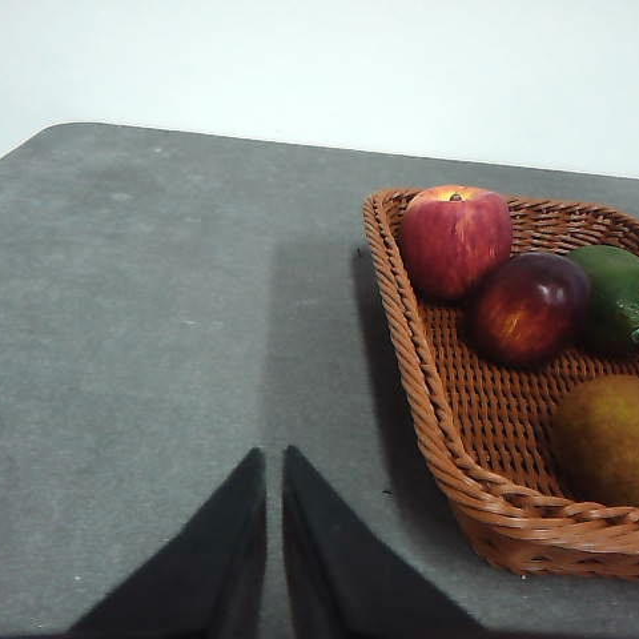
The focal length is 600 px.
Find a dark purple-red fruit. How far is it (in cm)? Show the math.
Position in the image: (529, 308)
Edge pixels: (484, 355), (574, 265)
Size in the image = sqrt((574 - 484)^2 + (355 - 265)^2) = 127 px
True size: about 6.6 cm
Distance from the camera = focal length * true size / size in the image = 600 * 6.6 / 127 = 31.2 cm
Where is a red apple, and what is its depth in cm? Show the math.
Position in the image: (453, 237)
Edge pixels: (456, 187), (456, 298)
Size in the image = 298 - 187 = 111 px
True size: about 7.2 cm
Distance from the camera = focal length * true size / size in the image = 600 * 7.2 / 111 = 38.9 cm
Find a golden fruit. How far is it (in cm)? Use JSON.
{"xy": [625, 439], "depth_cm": 24.3}
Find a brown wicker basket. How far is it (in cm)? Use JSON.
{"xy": [445, 439], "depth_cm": 21.7}
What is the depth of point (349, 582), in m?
0.07
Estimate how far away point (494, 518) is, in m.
0.20
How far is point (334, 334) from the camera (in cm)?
37.8
